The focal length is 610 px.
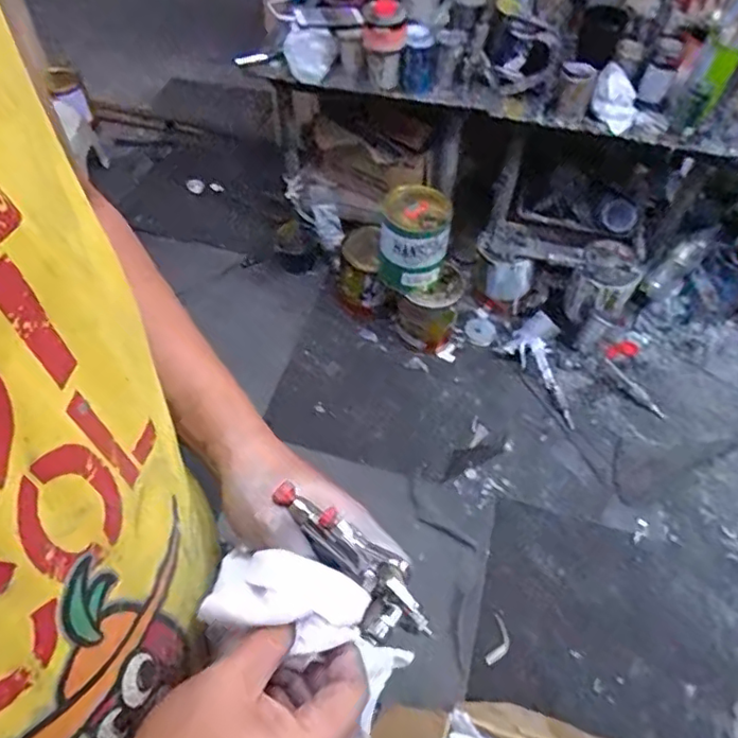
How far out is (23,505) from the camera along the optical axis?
242mm

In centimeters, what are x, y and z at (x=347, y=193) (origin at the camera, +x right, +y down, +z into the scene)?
(-6.6, -53.4, 186.6)

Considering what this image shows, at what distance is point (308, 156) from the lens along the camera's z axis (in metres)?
1.924

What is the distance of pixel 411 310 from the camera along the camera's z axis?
167.5 cm

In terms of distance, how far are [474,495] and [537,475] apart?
0.564 feet

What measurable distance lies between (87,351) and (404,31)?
1426 mm

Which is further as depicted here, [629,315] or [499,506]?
[629,315]

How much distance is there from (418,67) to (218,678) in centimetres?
143.8

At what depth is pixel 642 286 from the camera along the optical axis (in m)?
1.826

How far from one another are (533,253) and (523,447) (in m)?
0.559

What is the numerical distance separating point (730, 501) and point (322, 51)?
146.0 centimetres

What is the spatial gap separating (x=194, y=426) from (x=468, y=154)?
1.612 m

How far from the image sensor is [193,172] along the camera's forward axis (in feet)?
7.014

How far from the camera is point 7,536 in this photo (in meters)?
0.234

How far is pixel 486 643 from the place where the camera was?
1274 mm

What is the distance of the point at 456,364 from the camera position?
174.0 cm

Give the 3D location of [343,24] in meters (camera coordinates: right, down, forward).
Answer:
(-0.062, -0.828, 1.474)

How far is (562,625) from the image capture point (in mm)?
1308

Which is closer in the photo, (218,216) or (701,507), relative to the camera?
(701,507)

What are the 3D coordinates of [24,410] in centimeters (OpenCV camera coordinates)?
(-13.5, 1.6, 24.1)

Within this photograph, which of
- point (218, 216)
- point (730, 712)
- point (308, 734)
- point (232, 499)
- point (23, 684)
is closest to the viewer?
point (23, 684)

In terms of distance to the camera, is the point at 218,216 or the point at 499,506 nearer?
the point at 499,506

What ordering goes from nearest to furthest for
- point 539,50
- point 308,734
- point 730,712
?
point 308,734 < point 730,712 < point 539,50
